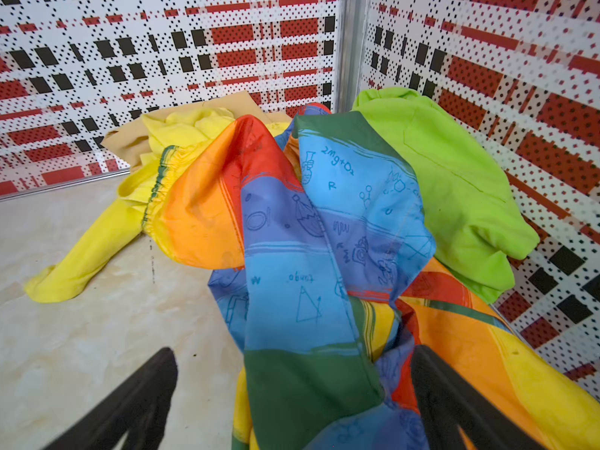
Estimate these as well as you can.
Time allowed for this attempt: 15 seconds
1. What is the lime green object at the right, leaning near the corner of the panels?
A piece of fabric or clothing
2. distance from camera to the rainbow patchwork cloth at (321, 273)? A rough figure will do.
15 cm
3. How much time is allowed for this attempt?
15 seconds
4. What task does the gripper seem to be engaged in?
Picking up or sorting fabric items
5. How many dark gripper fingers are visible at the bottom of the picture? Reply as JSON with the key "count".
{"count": 2}
